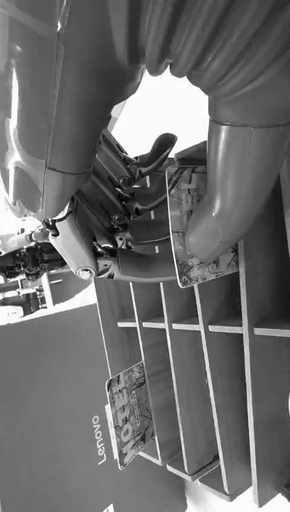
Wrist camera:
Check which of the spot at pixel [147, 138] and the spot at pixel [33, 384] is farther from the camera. spot at pixel [147, 138]
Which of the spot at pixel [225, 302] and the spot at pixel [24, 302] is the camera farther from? spot at pixel [24, 302]
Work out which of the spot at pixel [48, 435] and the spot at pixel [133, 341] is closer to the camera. spot at pixel [133, 341]
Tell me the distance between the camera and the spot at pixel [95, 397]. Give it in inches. 13.7
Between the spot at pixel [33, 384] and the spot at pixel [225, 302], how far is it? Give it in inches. 10.3
